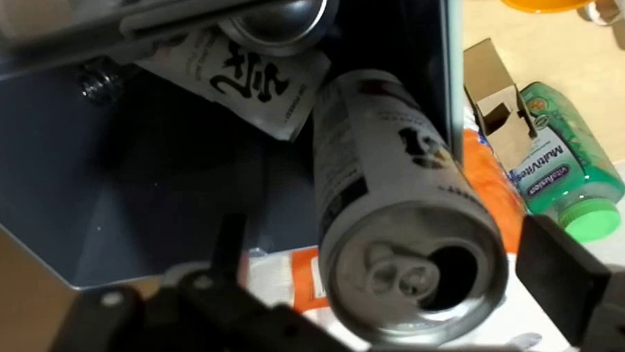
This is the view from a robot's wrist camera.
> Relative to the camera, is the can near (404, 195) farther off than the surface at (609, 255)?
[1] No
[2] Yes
1
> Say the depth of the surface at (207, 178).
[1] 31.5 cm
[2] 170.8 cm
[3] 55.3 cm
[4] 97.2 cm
1
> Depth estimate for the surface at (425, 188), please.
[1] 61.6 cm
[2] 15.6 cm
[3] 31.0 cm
2
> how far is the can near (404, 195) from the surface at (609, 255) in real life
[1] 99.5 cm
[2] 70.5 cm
2
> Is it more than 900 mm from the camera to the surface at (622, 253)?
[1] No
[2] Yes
1
